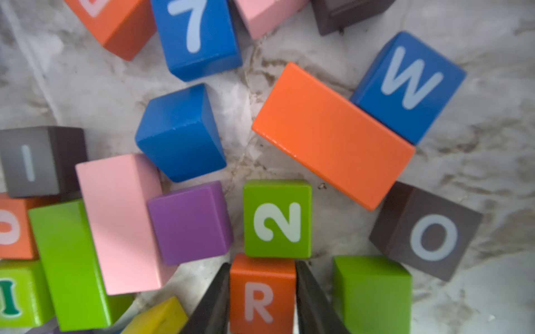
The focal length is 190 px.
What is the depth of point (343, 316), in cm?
8.3
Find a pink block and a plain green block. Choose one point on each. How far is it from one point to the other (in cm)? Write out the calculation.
Pink block: pixel (119, 181), depth ≈ 8.3 cm
Plain green block: pixel (372, 282), depth ≈ 8.0 cm
Gap in the image plane ≈ 11.7 cm
Depth gap = 8.3 - 8.0 = 0.3 cm
Distance = √(gap in the image plane² + depth gap²) = √(11.7² + 0.3²) = 11.7 cm
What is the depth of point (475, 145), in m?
0.085
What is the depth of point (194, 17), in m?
0.074
